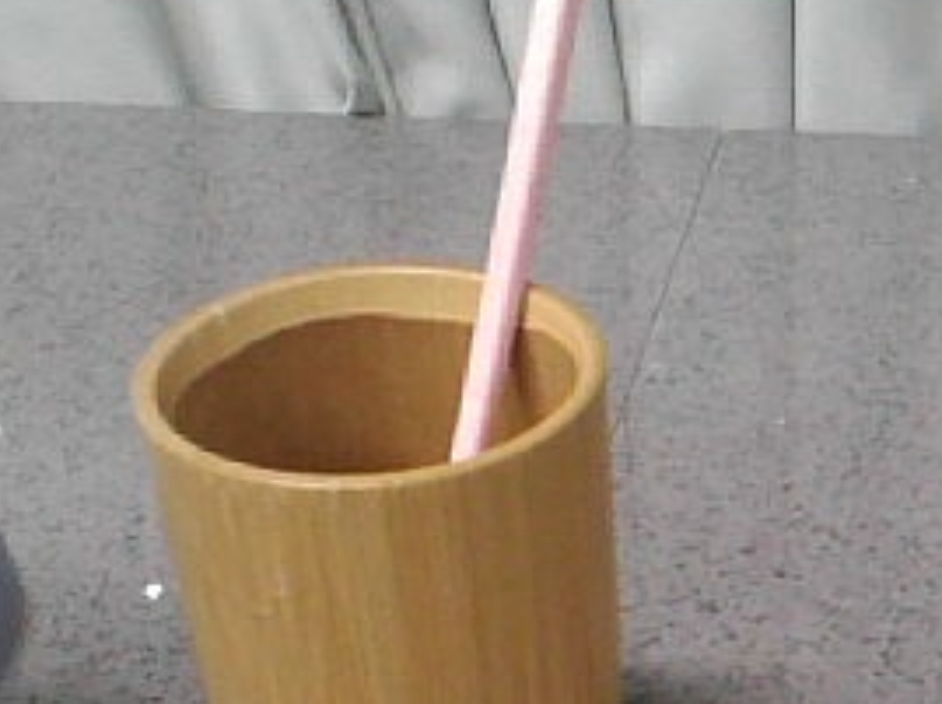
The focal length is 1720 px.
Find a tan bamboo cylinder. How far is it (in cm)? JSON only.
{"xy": [404, 611], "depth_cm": 28.7}
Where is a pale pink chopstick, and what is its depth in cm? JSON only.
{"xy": [506, 243], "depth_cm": 31.1}
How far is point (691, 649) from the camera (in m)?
0.446
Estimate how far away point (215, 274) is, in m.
0.624
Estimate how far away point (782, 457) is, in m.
0.520
